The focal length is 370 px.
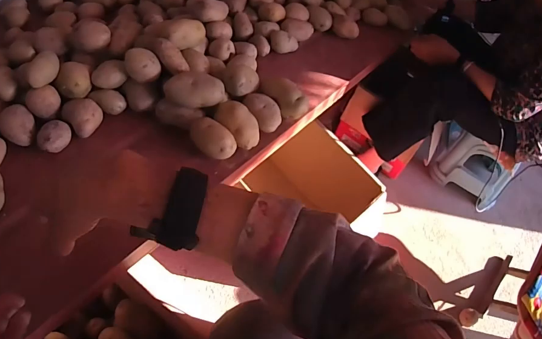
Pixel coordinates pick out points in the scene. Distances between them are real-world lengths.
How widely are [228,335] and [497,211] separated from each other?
1.271m

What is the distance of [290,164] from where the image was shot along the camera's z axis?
3.199ft

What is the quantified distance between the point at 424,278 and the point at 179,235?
0.955 metres

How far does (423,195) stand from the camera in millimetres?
1179

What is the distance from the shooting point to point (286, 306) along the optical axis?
0.268 m

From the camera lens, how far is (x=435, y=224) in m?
1.125

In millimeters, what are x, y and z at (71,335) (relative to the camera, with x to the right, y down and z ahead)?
(-355, 302, 554)

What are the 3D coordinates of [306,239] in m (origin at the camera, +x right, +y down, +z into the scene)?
(0.024, 0.048, 0.253)

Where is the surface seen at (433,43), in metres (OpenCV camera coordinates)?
(0.436, -0.333, 0.885)

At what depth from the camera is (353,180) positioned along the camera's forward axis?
866mm

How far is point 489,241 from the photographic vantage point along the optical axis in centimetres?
113.7

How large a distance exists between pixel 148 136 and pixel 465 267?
1027 mm

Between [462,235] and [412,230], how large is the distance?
21.1cm

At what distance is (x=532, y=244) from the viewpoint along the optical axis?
1.173 meters

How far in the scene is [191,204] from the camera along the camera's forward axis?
0.811 feet

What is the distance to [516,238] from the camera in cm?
117.8

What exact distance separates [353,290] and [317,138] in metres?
0.688

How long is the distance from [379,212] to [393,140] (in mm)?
236
